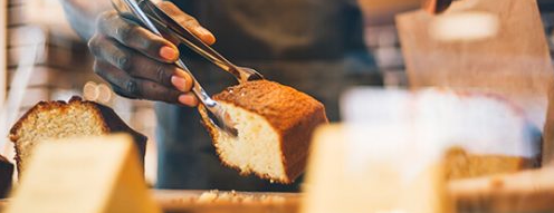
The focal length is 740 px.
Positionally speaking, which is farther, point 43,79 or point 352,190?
point 43,79

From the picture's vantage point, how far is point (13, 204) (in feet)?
2.28

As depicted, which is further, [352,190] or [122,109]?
[122,109]

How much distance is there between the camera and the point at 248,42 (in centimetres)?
103

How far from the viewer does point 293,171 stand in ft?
3.27

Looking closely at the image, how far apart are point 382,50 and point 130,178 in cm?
46

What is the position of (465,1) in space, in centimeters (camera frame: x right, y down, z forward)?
(27, -15, 107)

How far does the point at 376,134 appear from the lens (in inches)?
27.7

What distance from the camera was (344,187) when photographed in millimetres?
634

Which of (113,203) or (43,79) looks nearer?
(113,203)

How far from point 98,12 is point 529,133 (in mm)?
644

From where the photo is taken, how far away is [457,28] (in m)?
1.04

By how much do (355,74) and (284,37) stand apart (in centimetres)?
12

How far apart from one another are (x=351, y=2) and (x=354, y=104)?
0.20 metres

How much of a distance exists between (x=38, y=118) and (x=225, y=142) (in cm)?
31

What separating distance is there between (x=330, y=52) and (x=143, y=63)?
0.26 metres

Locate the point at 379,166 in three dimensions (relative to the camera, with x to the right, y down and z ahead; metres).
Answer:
(0.09, 0.05, 0.66)

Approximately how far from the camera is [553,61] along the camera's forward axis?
1.10 m

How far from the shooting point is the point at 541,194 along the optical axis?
0.70 meters

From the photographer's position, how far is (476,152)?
948 mm

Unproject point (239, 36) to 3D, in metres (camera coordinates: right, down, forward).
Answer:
(-0.05, -0.10, 1.04)
